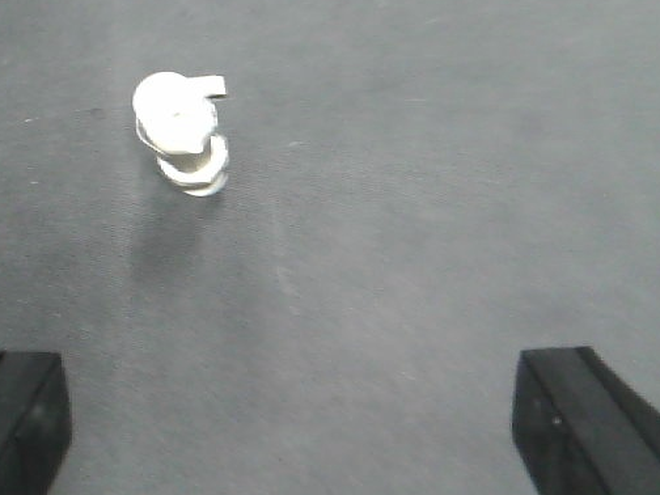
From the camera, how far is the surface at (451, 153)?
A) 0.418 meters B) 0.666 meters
A)

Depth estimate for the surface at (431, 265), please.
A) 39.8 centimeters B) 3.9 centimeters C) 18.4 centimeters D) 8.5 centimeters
A)

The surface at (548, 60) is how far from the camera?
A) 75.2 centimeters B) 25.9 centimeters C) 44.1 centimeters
C)

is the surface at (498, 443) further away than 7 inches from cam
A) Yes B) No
A)

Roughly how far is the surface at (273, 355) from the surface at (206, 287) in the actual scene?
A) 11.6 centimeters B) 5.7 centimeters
B)

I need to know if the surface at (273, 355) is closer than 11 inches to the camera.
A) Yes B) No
B)

